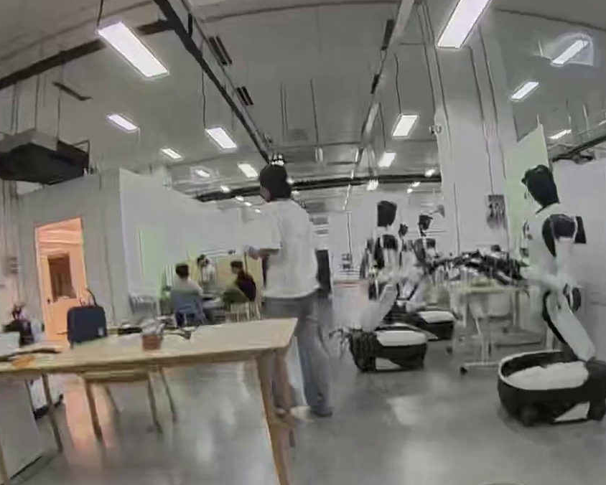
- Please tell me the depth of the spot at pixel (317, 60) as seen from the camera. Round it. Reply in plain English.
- The spot at pixel (317, 60) lies at roughly 7.3 metres from the camera.
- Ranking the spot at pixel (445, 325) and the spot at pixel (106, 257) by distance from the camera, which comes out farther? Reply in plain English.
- Of the spot at pixel (445, 325) and the spot at pixel (106, 257), the camera is farther from the spot at pixel (106, 257).
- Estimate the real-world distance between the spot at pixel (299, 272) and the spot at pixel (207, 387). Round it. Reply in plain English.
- The distance from the spot at pixel (299, 272) to the spot at pixel (207, 387) is 1.8 metres.
